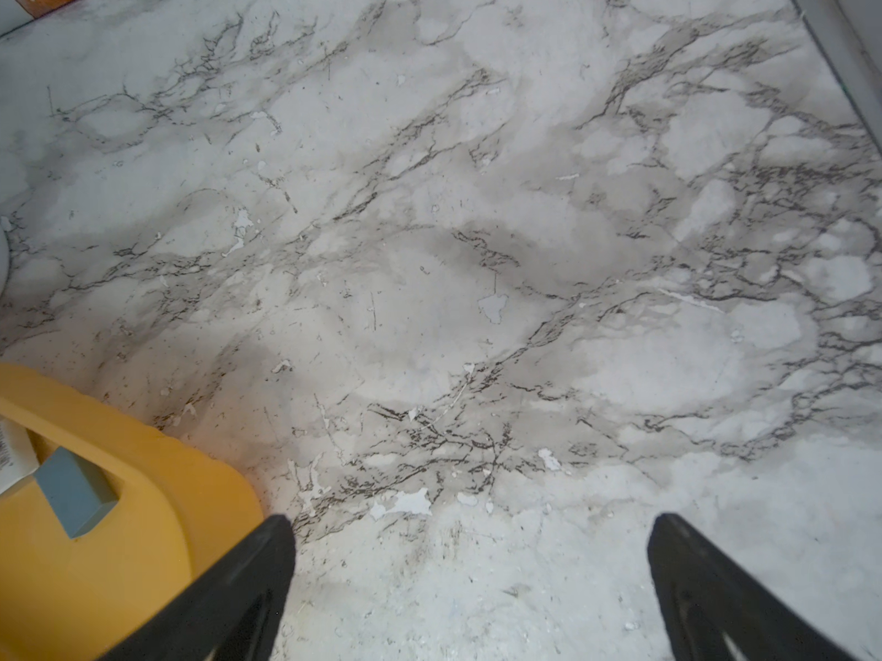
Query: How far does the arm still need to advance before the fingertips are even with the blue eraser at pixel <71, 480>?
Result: 8.5 cm
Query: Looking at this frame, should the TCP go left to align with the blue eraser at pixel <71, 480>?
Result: yes
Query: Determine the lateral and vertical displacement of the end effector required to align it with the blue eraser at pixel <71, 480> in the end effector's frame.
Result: left: 22.0 cm / down: 7.6 cm
